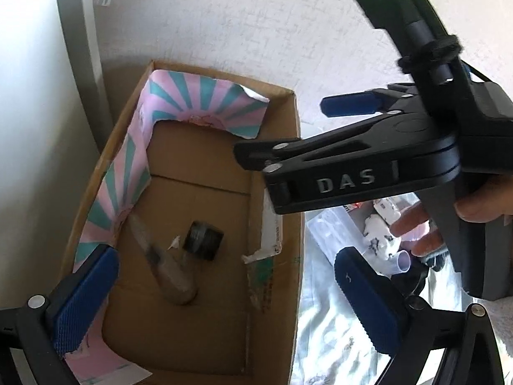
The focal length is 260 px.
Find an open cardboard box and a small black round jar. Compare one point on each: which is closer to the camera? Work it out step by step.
Open cardboard box: pixel (288, 253), depth ≈ 19.8 cm
Small black round jar: pixel (204, 241), depth ≈ 25.7 cm
Depths: 19.8 < 25.7
Answer: open cardboard box
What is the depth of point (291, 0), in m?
0.174
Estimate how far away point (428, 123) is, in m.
0.073
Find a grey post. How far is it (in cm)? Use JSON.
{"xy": [77, 44], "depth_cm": 19.5}
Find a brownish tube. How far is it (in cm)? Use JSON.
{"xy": [165, 264], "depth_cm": 24.7}
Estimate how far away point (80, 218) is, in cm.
16.6
